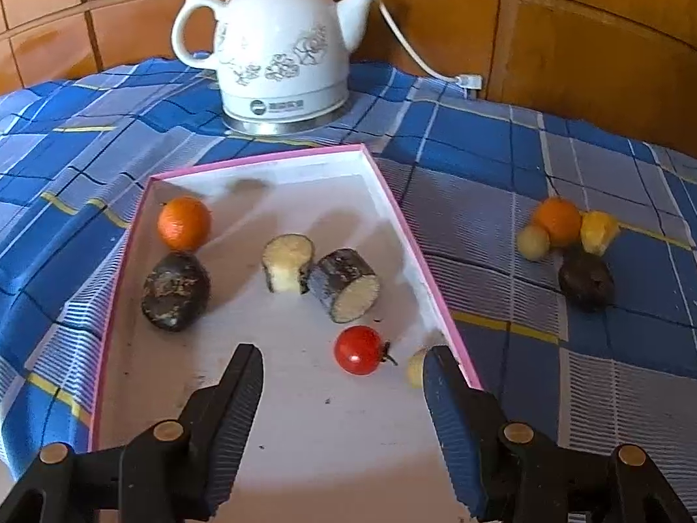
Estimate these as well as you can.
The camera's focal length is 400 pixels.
Input: Which of the white electric kettle or the red tomato at (360, 348) could the wrist camera touch with a longer straight move?
(1) the white electric kettle
(2) the red tomato
Output: (1) the white electric kettle
Input: Suppose a camera move to centre the yellow fruit at (599, 227) is too small. Which side of centre will the yellow fruit at (599, 227) still be on, left or right?
(1) right
(2) left
Output: (1) right
Input: A tight bounding box around the yellow fruit at (599, 227) must grow to also include the white electric kettle. Which side edge has to be pushed outward, the left or right one?
(1) left
(2) right
Output: (1) left
Input: With fake shallow focus locked on the nearest part of the scene, which of the red tomato at (360, 348) or the white electric kettle would look crisper?
(1) the white electric kettle
(2) the red tomato
Output: (2) the red tomato
